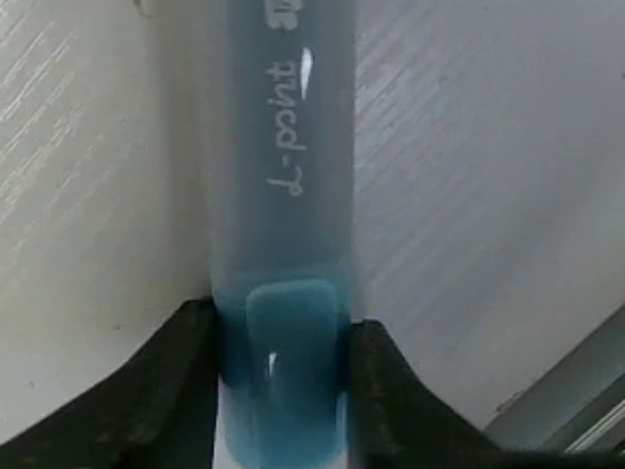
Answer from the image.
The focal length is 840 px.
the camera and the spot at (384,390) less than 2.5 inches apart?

Nope.

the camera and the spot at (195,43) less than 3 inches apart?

Nope.

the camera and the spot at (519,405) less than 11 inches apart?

Yep.

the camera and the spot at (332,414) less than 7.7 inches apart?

Yep.

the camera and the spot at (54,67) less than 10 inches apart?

Yep.

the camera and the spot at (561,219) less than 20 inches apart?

Yep.

